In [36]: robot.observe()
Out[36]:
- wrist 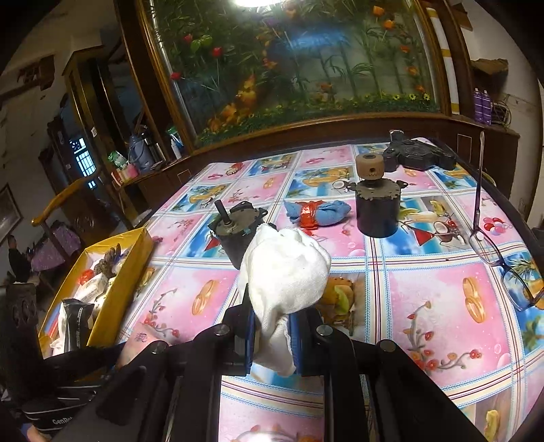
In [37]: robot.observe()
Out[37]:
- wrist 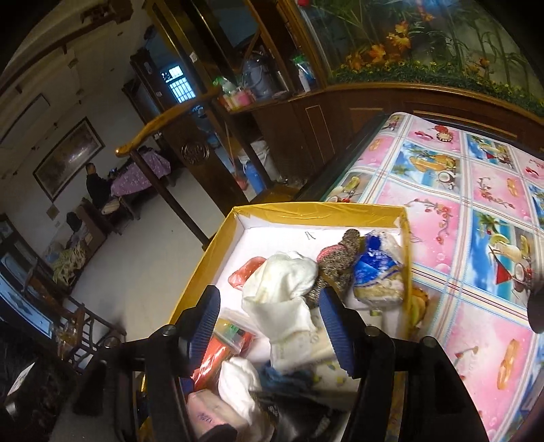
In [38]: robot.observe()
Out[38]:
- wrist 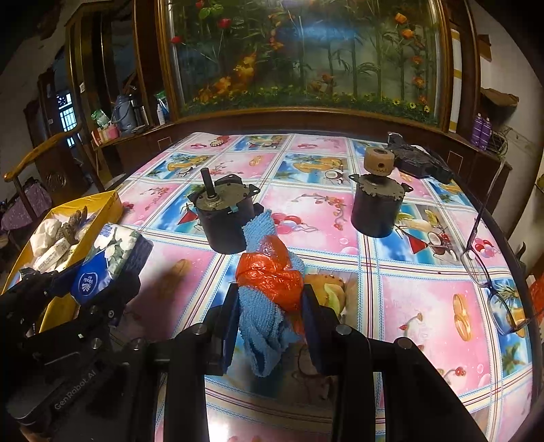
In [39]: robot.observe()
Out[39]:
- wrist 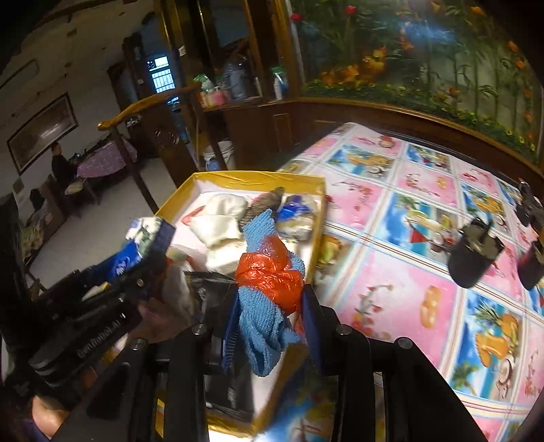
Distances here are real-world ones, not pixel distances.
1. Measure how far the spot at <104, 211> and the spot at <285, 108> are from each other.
approx. 2675 millimeters
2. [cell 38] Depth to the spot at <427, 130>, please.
approx. 845 millimeters
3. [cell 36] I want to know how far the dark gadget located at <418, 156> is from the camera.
approx. 314 millimeters
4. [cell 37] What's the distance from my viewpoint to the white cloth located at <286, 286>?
approx. 157 millimeters
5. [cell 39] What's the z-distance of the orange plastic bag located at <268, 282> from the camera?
approx. 106 millimeters
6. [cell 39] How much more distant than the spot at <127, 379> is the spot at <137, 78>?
approx. 2141 millimeters
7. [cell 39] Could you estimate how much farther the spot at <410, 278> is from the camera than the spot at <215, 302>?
approx. 38 millimeters
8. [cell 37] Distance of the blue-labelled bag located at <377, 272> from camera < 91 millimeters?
no
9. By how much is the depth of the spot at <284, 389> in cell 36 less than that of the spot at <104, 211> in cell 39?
2126 millimeters
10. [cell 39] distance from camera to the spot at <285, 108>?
approx. 1281 millimeters
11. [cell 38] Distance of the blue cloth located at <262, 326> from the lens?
approx. 92 millimeters
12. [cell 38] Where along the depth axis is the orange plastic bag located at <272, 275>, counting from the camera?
approx. 108 millimeters
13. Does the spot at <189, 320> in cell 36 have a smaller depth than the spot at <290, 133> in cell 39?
yes
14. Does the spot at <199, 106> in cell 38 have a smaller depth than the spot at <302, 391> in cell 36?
no
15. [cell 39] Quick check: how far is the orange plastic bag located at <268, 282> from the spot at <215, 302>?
approx. 78 millimeters
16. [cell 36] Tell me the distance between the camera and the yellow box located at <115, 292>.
approx. 240 millimeters
